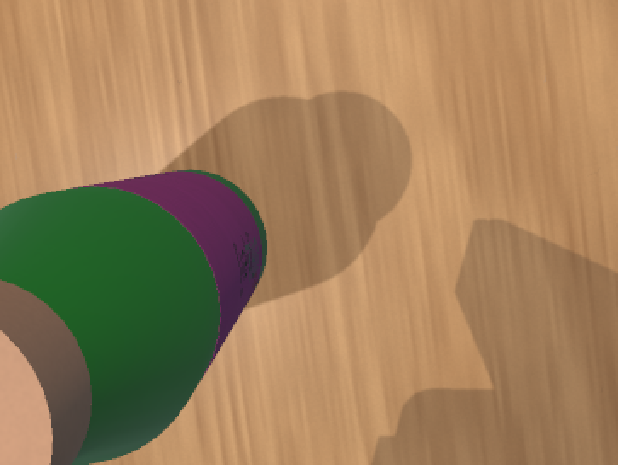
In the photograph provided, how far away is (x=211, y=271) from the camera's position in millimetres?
140

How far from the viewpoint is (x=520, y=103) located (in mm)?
222

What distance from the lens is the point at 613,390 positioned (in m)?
0.230

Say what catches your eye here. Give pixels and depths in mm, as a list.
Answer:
- bottle [4, 378]: 81 mm

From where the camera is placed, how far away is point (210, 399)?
23.6cm

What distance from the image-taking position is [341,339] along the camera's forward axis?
0.762 ft

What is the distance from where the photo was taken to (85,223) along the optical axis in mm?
116

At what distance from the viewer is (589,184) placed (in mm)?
224

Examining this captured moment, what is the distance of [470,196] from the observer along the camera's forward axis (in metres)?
0.226

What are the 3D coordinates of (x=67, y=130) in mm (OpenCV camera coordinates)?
(-74, -31, 228)
